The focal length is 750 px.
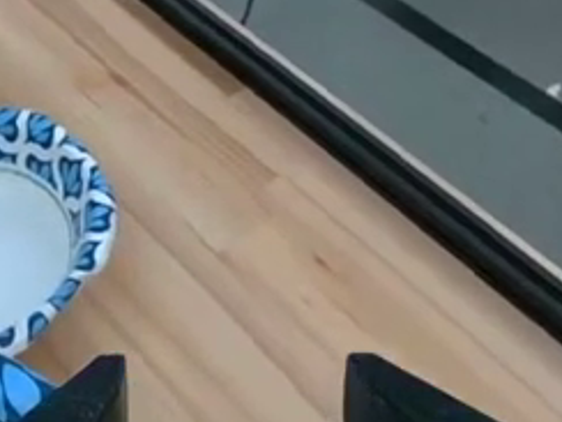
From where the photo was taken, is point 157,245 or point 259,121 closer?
point 157,245

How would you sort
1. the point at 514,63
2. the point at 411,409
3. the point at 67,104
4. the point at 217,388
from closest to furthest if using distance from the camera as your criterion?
the point at 411,409 < the point at 217,388 < the point at 67,104 < the point at 514,63

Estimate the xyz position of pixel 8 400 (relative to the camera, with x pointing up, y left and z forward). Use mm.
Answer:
(-51, 74, 191)

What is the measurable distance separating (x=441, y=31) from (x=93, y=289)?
159.1 cm

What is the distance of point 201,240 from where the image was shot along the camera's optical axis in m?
0.46

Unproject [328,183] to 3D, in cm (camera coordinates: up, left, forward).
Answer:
(1.7, -2.8, 49.6)

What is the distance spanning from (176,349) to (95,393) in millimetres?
335

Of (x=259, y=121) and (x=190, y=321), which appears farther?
(x=259, y=121)

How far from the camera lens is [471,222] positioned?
0.47 m

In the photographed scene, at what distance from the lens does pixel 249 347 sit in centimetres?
41.9

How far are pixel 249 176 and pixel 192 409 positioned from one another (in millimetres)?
167

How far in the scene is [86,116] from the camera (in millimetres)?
522

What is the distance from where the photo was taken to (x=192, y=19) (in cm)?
57.6

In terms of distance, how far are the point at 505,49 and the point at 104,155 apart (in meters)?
1.52

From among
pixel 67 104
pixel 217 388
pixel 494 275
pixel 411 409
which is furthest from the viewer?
pixel 67 104

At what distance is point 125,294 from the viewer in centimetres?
43.5

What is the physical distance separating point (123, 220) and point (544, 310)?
25.2 centimetres

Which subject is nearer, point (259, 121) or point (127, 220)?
point (127, 220)

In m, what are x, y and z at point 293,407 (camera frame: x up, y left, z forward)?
(-0.104, -0.006, 0.399)

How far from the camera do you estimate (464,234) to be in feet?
1.52

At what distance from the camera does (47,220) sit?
0.44 metres

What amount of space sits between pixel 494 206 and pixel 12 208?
48.75 inches

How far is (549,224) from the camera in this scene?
153.4 centimetres
